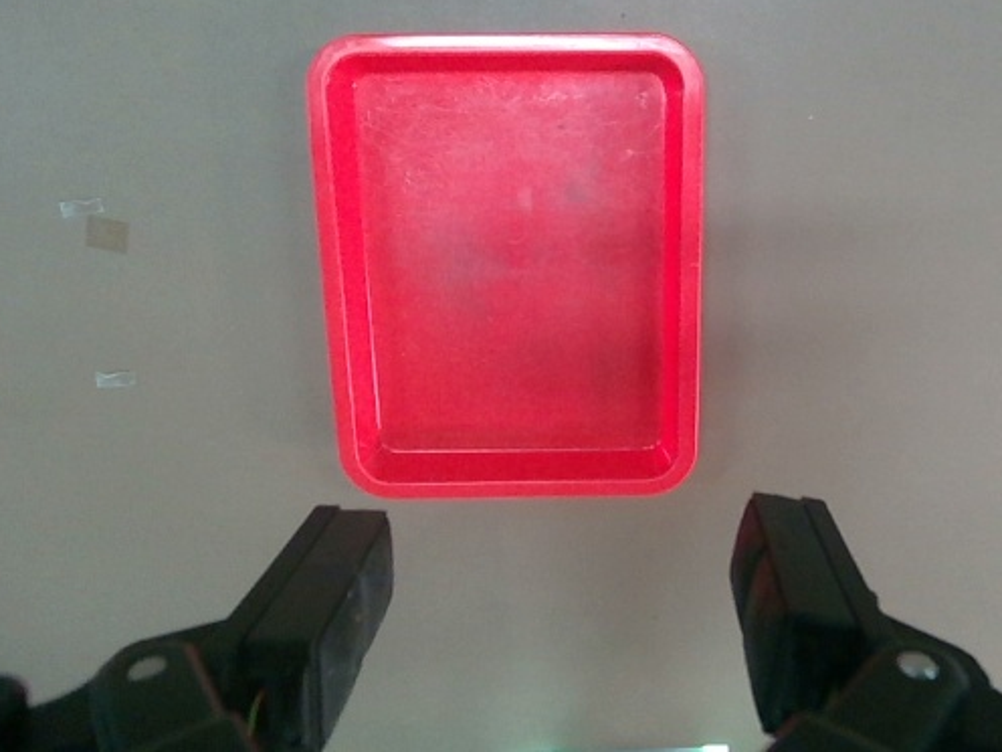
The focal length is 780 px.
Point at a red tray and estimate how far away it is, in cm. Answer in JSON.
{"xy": [508, 184], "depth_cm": 56.0}
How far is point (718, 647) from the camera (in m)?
0.647
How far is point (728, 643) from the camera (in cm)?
64.6
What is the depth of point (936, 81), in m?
0.550
